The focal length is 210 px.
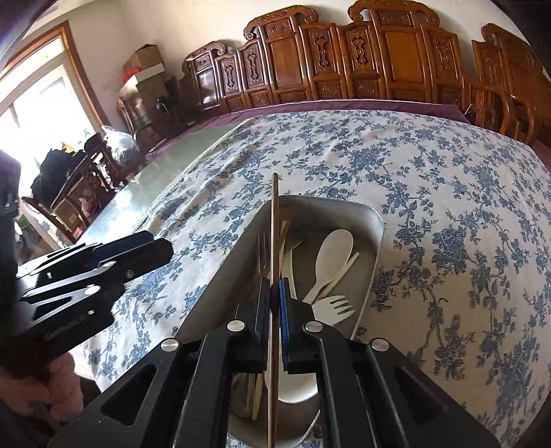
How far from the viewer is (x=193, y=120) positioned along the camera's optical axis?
163.8 centimetres

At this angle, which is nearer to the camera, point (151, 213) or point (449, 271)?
point (449, 271)

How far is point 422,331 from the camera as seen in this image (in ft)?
0.447

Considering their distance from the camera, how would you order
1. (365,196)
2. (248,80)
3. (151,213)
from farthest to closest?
(248,80) → (151,213) → (365,196)

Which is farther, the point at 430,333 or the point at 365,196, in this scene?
the point at 365,196

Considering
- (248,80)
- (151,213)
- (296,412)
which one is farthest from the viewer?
(248,80)

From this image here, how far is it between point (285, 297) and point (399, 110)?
1006 mm

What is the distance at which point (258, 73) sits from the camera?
1.125 m

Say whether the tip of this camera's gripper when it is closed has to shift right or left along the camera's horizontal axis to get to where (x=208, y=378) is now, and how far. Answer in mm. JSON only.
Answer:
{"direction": "left", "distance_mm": 21}

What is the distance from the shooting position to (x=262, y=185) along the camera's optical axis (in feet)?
1.142

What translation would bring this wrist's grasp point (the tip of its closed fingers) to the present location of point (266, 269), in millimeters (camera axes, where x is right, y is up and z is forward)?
(-10, -1, 87)

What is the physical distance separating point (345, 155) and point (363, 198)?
12.1 centimetres

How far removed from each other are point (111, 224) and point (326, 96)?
122.6 centimetres

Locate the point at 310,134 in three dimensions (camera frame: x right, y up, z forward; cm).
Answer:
(8.3, 22.4, 44.2)

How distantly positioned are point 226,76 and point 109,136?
3.805 ft

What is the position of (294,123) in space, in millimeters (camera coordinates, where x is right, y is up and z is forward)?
(55, 295, 520)

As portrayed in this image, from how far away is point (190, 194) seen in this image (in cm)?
40.8

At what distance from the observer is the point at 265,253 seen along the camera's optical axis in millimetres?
217

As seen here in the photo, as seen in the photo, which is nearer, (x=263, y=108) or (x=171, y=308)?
(x=171, y=308)

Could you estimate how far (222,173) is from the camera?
40.9cm

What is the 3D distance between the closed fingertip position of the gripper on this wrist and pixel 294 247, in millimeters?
92

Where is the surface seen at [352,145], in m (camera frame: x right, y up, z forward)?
(0.150, 0.165, 0.362)

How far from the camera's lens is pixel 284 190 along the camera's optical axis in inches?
12.60

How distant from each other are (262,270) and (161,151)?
4.618 feet

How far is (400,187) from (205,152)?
0.503 meters

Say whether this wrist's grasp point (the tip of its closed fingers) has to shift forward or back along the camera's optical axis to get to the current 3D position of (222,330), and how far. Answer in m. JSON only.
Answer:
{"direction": "back", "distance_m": 0.054}

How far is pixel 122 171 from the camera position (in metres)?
1.331
